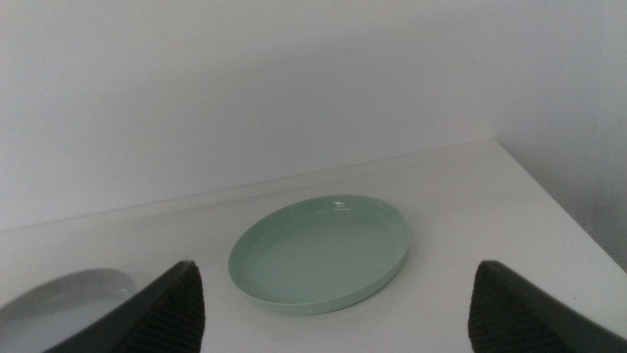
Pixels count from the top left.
Input: From this vantage point, how far off is the mint green bowl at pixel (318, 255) in centimeters?
Output: about 45.1 centimetres
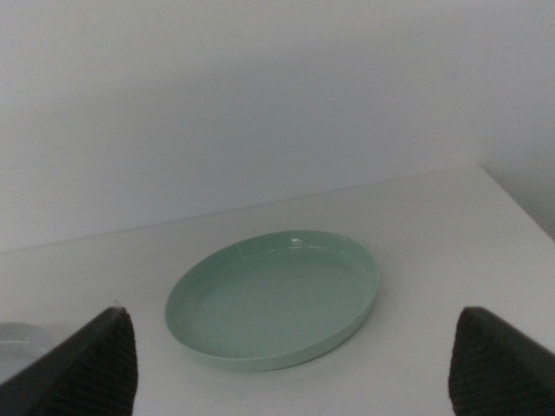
Input: From this vantage point, how far off is the mint green bowl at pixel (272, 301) in centimeters?
Output: about 45.2 centimetres
